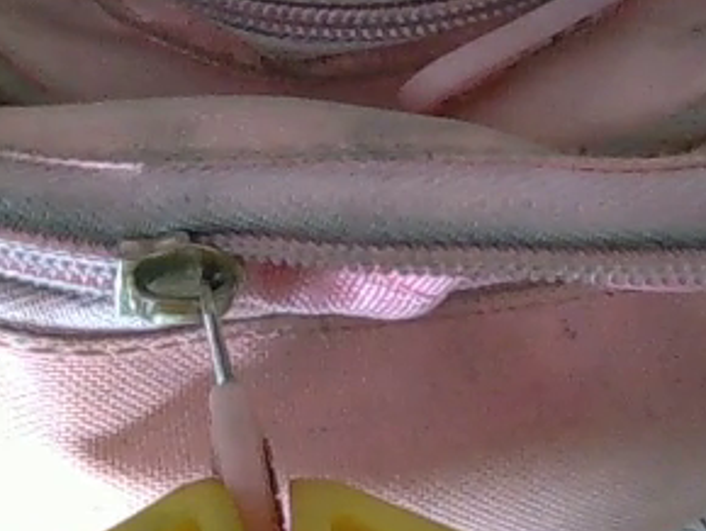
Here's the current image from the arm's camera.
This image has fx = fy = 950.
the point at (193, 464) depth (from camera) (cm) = 11
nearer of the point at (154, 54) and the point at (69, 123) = point at (69, 123)
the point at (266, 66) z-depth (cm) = 13
